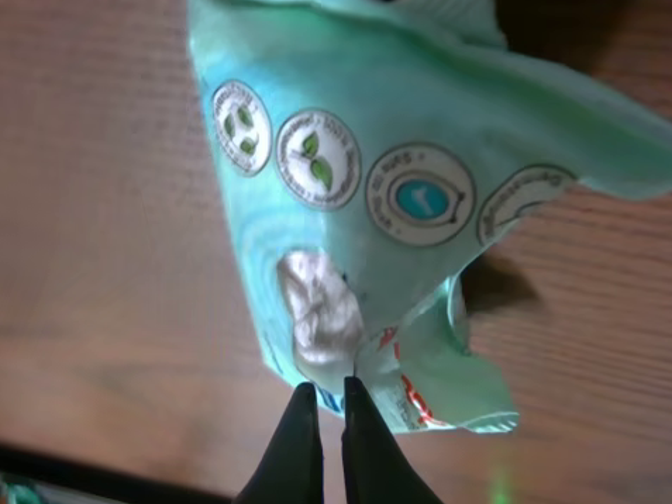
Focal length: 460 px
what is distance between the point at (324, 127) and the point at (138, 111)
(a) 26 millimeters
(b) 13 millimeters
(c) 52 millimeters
(c) 52 millimeters
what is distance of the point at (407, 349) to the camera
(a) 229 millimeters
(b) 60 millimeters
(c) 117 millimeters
(c) 117 millimeters
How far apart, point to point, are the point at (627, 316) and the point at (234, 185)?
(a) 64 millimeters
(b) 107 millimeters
(b) 107 millimeters
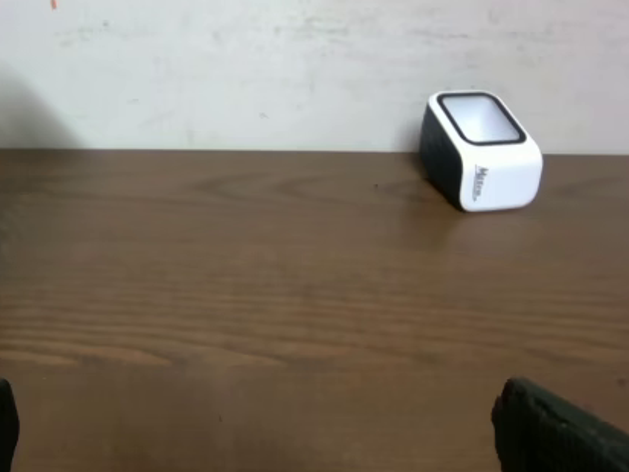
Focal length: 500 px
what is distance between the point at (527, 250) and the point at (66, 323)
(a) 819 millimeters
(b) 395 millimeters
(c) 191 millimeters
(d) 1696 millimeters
(b) 395 millimeters
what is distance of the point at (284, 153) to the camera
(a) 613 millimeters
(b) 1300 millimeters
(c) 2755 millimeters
(a) 613 millimeters
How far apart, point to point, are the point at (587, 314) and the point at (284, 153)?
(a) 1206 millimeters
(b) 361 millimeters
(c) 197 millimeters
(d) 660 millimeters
(b) 361 millimeters
